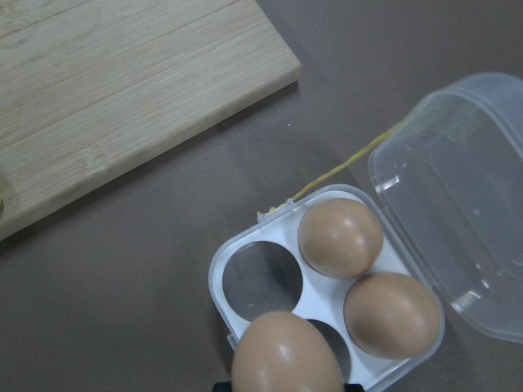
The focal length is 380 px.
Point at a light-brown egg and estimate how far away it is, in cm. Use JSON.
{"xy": [285, 355], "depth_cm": 13.7}
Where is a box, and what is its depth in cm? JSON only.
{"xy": [218, 277], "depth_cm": 19.5}
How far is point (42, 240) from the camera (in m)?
0.220
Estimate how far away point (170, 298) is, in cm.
22.0
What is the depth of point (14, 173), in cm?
21.1
